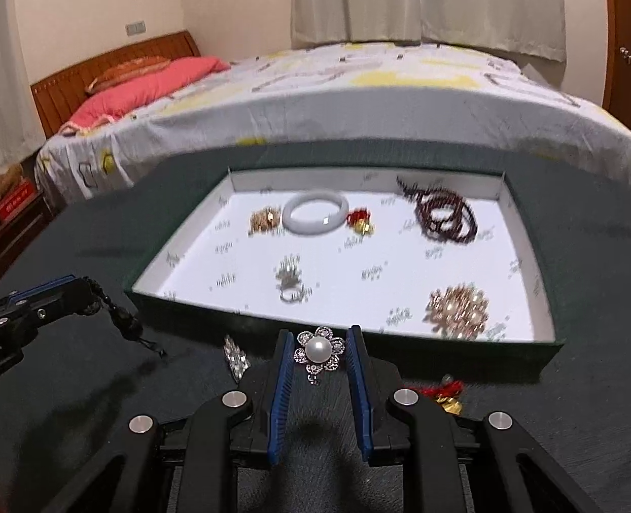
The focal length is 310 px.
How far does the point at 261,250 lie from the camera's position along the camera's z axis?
293 millimetres

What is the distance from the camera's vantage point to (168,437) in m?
0.064

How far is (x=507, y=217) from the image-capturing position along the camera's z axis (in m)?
0.263

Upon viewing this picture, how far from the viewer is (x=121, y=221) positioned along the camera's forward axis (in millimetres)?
400

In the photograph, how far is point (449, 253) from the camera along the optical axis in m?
0.251

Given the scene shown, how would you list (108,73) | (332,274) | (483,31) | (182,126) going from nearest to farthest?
(332,274)
(182,126)
(108,73)
(483,31)

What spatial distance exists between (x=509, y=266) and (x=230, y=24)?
2314mm

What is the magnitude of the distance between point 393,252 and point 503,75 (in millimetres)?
781

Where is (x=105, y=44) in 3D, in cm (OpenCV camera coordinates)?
(-126.1, -127.4, 120.6)

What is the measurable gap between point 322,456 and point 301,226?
20.6cm

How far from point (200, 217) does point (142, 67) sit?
55.42 inches

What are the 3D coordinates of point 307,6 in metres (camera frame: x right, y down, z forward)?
(-0.058, -1.517, 1.436)

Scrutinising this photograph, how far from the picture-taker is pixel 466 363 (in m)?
0.175

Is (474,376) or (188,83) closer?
(474,376)

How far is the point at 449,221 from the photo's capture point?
276mm

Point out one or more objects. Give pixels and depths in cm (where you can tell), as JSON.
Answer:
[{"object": "green tray", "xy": [417, 363], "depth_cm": 17.9}, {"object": "ring", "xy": [291, 285]}, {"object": "white bangle", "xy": [316, 219]}, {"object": "pearl", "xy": [318, 352], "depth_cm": 12.2}, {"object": "dark red bead string", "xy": [445, 219]}, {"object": "gold-pearl brooch", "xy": [458, 310], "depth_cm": 19.6}]

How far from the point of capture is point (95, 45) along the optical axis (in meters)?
1.147

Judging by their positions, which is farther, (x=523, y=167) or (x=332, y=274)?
(x=523, y=167)
